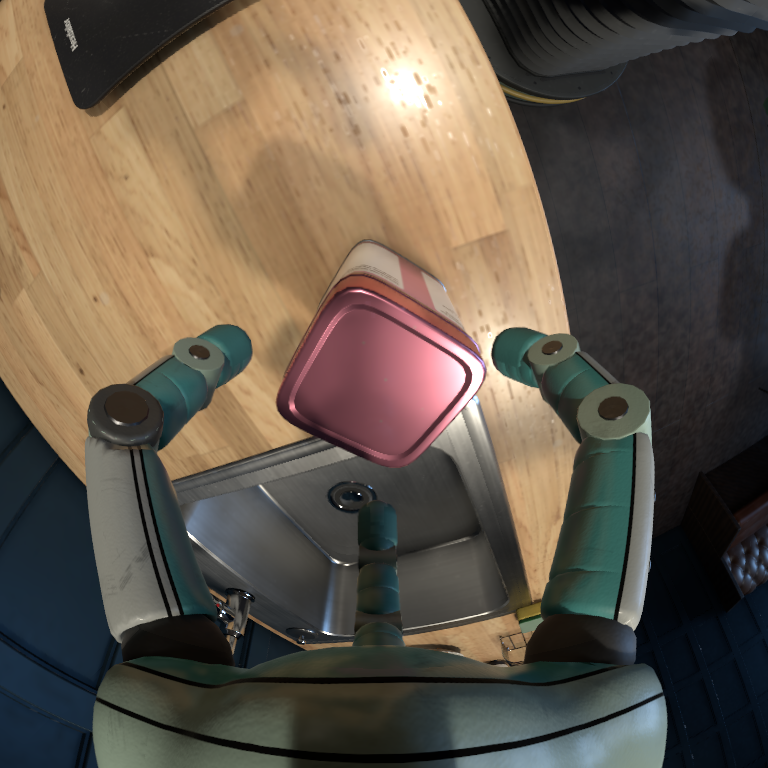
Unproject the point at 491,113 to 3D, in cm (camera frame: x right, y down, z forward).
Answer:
(6.9, -17.4, 18.1)

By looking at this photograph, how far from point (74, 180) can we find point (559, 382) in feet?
1.171

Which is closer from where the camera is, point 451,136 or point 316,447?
point 451,136

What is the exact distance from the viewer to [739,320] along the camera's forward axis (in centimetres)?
116.7

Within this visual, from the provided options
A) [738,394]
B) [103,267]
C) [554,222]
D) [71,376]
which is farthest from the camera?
[738,394]

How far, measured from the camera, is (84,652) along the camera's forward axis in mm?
266

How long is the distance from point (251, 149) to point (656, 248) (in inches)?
57.31

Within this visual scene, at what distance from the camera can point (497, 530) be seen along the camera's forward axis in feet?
1.311

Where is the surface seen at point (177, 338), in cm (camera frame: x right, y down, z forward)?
(-17.2, -3.8, 26.7)

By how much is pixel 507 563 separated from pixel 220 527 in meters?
0.424

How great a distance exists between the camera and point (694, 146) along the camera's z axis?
0.798m

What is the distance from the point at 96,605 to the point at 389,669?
1.900ft

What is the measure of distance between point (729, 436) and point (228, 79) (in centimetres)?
280.2

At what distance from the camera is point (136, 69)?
147 mm

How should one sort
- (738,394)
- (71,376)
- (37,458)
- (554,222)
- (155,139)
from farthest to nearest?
(738,394) → (554,222) → (37,458) → (71,376) → (155,139)

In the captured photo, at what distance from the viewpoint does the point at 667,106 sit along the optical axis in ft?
2.421

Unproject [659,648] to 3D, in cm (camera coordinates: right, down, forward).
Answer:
(185.5, 178.1, 146.4)

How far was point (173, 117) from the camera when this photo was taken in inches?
6.86

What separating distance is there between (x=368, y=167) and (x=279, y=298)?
112mm

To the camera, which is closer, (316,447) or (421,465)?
(316,447)

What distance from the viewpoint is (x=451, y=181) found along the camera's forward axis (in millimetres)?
208

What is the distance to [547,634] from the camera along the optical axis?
0.042m

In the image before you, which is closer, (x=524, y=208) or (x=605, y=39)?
(x=524, y=208)
